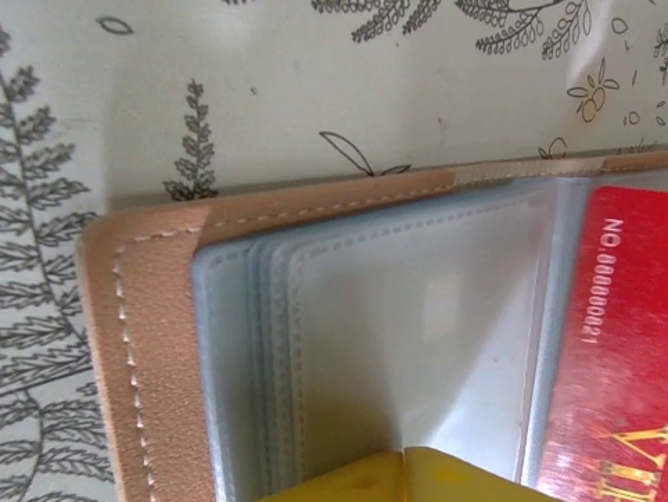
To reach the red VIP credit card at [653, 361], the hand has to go right.
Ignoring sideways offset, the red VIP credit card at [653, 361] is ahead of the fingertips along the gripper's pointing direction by 25 mm.
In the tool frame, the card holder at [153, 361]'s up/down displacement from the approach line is 32 mm up.
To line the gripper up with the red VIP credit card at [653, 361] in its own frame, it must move 6 mm up.
